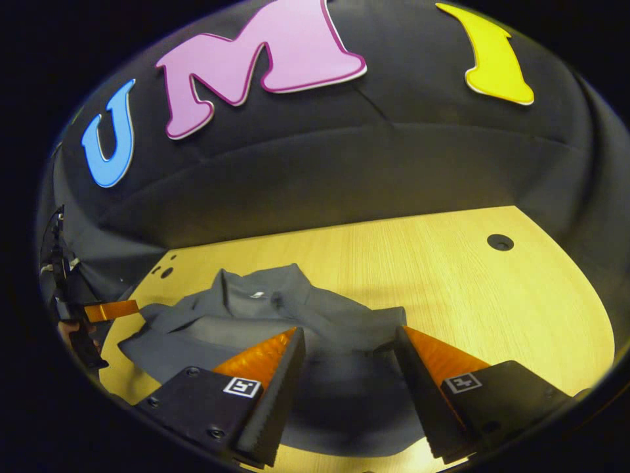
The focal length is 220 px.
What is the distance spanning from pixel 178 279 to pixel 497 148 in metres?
0.809

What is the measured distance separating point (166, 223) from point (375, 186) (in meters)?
0.547

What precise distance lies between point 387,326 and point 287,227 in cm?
33.4

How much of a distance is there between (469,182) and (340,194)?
0.864 feet

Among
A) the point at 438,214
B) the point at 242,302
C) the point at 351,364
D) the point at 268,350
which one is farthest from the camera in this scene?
the point at 438,214

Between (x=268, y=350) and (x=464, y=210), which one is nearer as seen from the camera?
(x=268, y=350)

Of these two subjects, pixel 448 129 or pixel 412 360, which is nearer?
pixel 412 360

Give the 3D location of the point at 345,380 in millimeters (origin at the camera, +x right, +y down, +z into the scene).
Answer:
(26, 170, 172)

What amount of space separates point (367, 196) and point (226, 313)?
357mm

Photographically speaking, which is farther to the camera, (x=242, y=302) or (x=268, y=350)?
(x=242, y=302)

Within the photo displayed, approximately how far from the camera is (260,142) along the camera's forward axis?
31.0 centimetres

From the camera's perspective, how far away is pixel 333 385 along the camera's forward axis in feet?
0.553

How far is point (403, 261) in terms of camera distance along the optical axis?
324 mm

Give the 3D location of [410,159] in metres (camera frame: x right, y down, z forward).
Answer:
(0.158, -0.150, 0.312)

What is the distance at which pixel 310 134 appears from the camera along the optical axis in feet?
0.969

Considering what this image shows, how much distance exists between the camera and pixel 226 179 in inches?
14.69

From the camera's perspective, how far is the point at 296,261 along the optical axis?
407 mm

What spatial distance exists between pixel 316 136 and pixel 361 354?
1.133 feet

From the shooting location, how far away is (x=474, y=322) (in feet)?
0.620

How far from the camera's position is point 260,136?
0.991 feet

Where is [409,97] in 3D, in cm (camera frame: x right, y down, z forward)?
(12.9, -23.6, 22.4)

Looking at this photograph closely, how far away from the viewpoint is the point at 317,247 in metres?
0.424

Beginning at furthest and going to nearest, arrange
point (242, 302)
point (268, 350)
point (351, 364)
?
point (242, 302), point (351, 364), point (268, 350)
